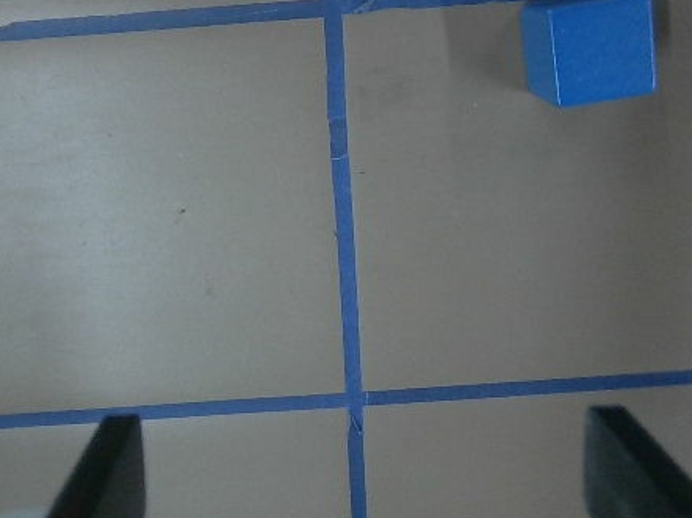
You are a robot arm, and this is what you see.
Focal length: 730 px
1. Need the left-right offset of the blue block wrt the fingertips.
4.8 inches to the right
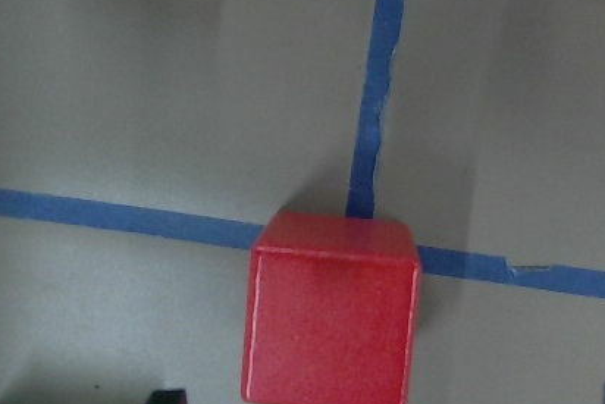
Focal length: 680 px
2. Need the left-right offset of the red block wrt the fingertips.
0.6 inches to the left
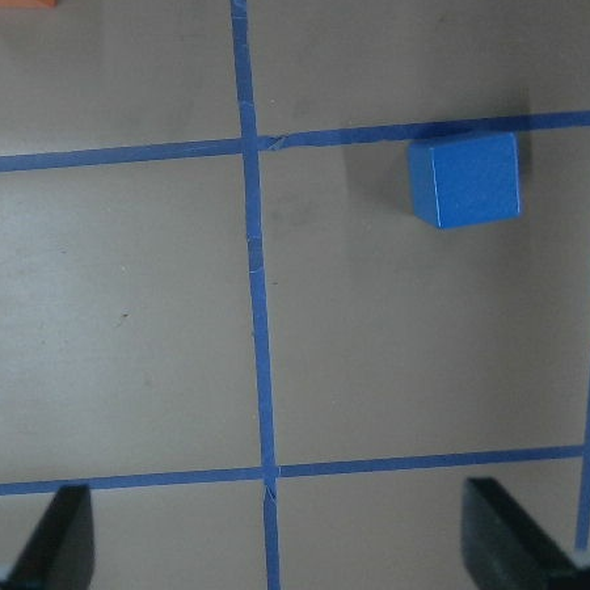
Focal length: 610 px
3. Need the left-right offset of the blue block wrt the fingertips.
4.8 inches to the right
